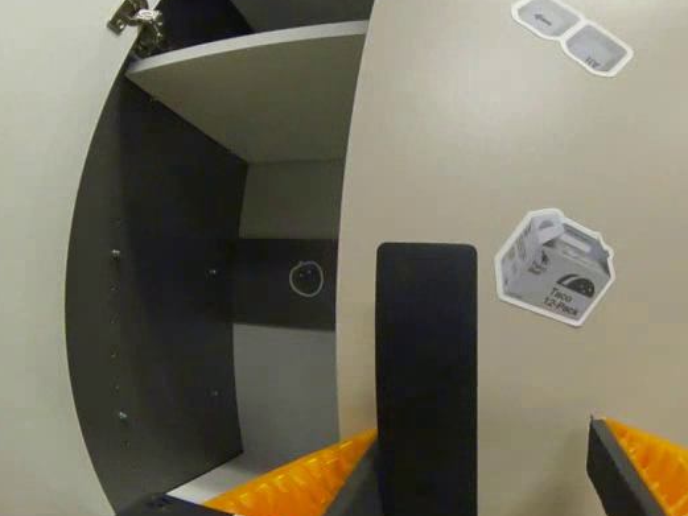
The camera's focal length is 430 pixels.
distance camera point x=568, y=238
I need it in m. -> That's 0.140 meters.
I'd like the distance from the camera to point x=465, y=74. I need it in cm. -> The camera is 15.9 centimeters from point x=465, y=74.
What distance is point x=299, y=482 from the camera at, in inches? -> Roughly 4.4 inches.
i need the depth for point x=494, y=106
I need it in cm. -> The depth is 15.4 centimeters.
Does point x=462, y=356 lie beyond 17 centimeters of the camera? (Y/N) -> N.
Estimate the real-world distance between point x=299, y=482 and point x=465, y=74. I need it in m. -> It's about 0.184 meters.
